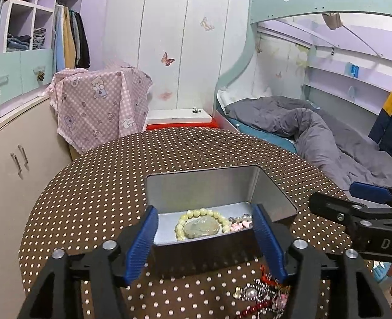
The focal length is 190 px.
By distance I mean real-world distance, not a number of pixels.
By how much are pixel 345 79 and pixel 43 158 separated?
8.052 ft

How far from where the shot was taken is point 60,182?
0.269m

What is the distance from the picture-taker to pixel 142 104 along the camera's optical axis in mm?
1388

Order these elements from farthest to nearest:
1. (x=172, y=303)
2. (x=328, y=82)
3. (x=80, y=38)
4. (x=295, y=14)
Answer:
(x=328, y=82), (x=80, y=38), (x=295, y=14), (x=172, y=303)

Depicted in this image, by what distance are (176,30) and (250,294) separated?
1817 millimetres

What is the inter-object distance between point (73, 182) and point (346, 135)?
148.2cm

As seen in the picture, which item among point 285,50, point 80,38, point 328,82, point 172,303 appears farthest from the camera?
point 285,50

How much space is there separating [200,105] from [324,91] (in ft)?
4.483

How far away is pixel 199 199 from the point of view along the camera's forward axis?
0.785ft

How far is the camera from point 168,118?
153.1cm

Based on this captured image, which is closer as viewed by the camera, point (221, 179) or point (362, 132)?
point (221, 179)

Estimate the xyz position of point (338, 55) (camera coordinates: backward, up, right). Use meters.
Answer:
(-1.323, 1.121, 1.494)

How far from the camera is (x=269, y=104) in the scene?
1509 millimetres

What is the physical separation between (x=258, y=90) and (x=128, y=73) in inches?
54.13

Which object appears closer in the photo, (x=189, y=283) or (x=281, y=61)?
(x=189, y=283)

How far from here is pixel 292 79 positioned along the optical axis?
1845mm

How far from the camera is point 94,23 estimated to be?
1.101 metres

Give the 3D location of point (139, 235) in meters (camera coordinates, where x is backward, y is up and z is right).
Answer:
(-0.084, -0.037, -0.028)

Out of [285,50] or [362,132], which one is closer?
[362,132]

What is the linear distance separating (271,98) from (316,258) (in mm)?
1770

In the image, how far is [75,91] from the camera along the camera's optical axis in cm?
86.3

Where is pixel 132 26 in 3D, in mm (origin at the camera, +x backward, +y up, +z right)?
(-1282, 1168, -579)

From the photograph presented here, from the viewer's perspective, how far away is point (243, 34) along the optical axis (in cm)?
150.9
